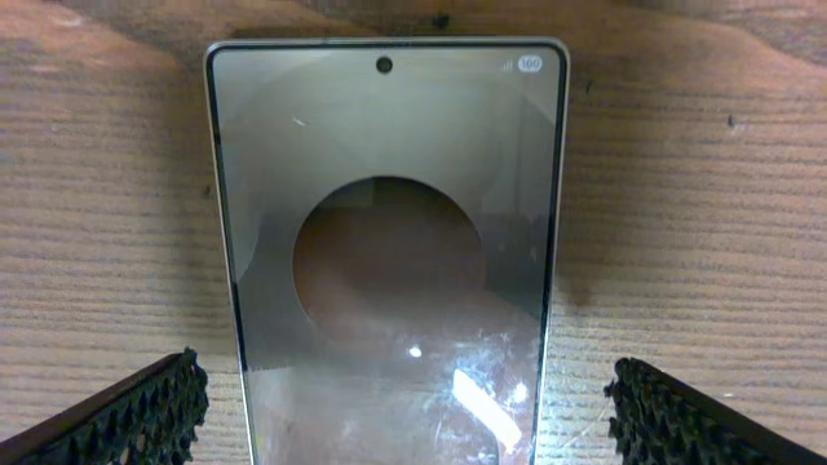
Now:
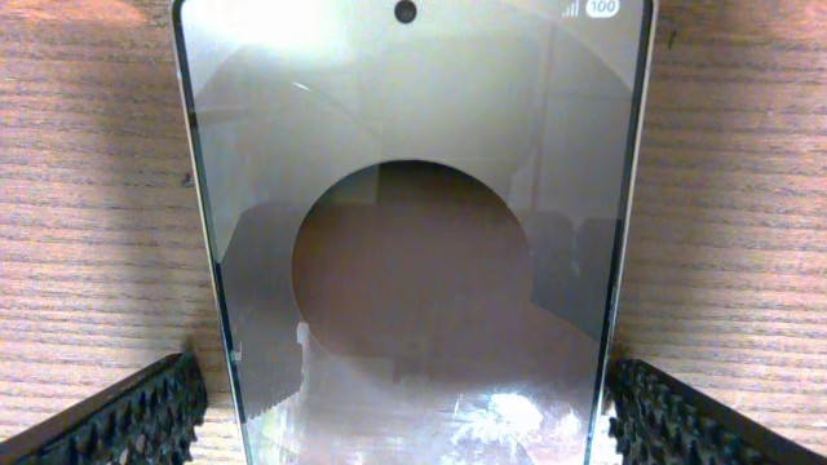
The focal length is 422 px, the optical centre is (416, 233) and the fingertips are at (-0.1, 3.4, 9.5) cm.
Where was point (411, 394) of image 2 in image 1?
[389, 368]
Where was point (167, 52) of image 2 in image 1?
[198, 91]
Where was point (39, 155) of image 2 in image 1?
[86, 171]
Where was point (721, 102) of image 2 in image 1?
[629, 134]
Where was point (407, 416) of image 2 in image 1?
[386, 388]
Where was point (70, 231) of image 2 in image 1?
[107, 235]
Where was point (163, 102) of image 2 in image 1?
[192, 130]
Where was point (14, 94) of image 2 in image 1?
[70, 123]
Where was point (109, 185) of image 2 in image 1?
[143, 196]
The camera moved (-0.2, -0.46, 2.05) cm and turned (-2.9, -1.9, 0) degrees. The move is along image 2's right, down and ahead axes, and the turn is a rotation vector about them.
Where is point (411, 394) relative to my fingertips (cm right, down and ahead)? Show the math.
In image 1: (389, 368)
Lens distortion: small
Without the rotation = (389, 368) rotated by (2.9, 1.9, 0) degrees = (403, 345)
Disparity in y = 345 - 394 = -49 px
Pixels from centre = 345 - 233 = 112 px
Depth = (focal length * move down - pixels from centre * move ahead) / disparity = (422 * (-0.46) - 112 * 2.05) / (-49) = (-194.12 - 229.6) / (-49) = -423.72 / (-49) = 8.6 cm
Right of the camera = (x - centre x) * depth / focal length = (411 - 416) * 8.6 / 422 = -0.1 cm
Down from the camera = (y - centre y) * depth / focal length = (394 - 233) * 8.6 / 422 = 3.3 cm
Offset = (right, down, depth) - fingertips = (-0.1, 3.3, 8.6) - (-0.1, 3.4, 9.5) = (0.0, -0.1, -0.9) cm
Would closing now pinch that exact spot? yes
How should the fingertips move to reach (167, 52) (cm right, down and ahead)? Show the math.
In image 1: (198, 91)
Lens distortion: small
Without the rotation = (198, 91) rotated by (2.9, 1.9, 0) degrees = (212, 69)
Disparity in x = 212 - 167 = 45 px
Pixels from centre = 212 - 416 = -204 px
Depth = (focal length * move right - pixels from centre * move ahead) / disparity = (422 * (-0.2) - (-204) * 2.05) / 45 = (-84.4 - (-418.2)) / 45 = 333.8 / 45 = 7.4 cm
Right of the camera = (x - centre x) * depth / focal length = (167 - 416) * 7.4 / 422 = -4.4 cm
Down from the camera = (y - centre y) * depth / focal length = (52 - 233) * 7.4 / 422 = -3.2 cm
Offset = (right, down, depth) - fingertips = (-4.4, -3.2, 7.4) - (-0.1, 3.4, 9.5) = (-4.3, -6.6, -2.1) cm
Would closing now pinch that exact spot? no
